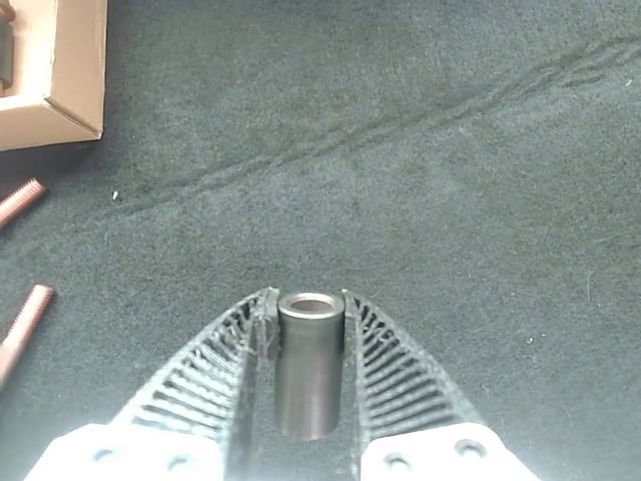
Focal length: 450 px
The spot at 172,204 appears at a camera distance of 9.1 in.
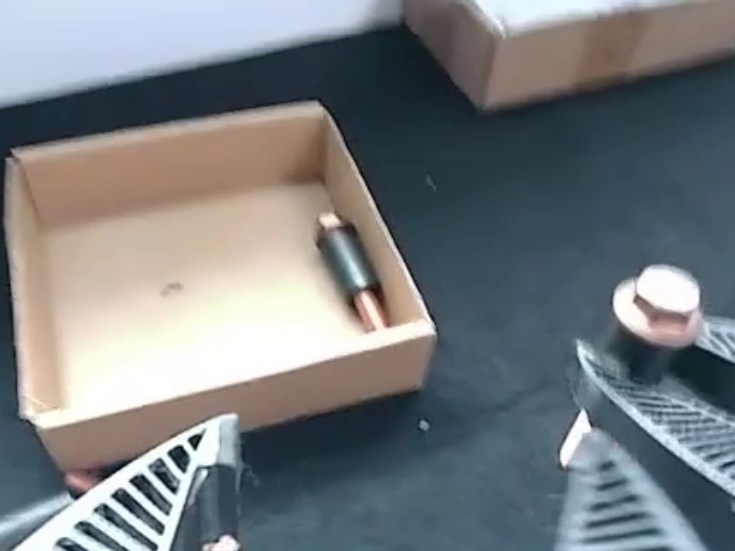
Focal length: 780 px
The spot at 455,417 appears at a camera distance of 12.6 in.
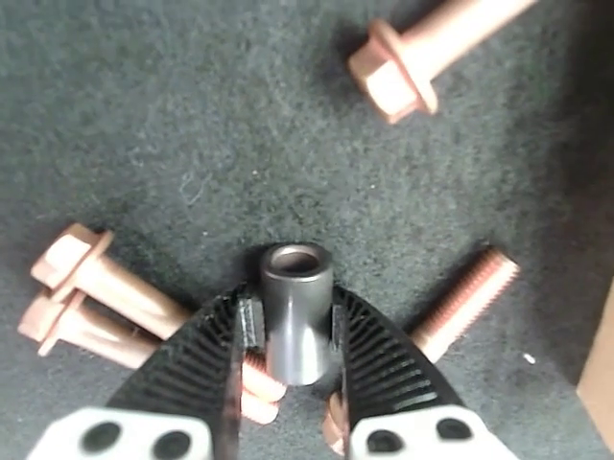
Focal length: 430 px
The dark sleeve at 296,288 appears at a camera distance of 4.4 in.
